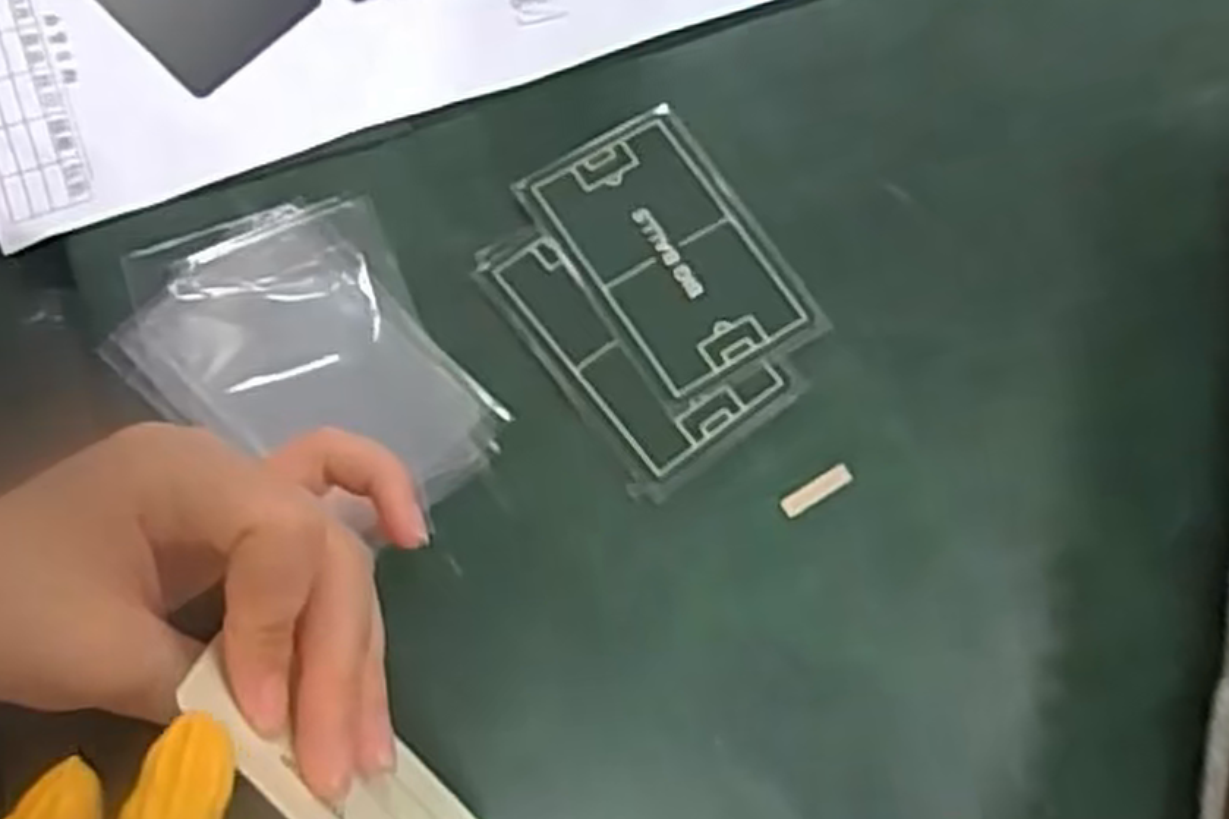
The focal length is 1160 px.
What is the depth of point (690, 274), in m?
0.350
